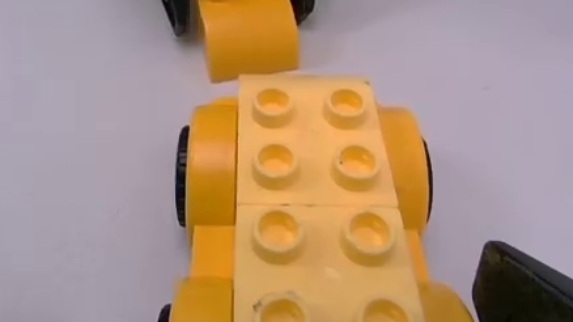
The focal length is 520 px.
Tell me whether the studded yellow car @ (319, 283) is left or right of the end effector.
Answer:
right
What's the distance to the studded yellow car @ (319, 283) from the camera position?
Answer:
Depth: 88 mm.
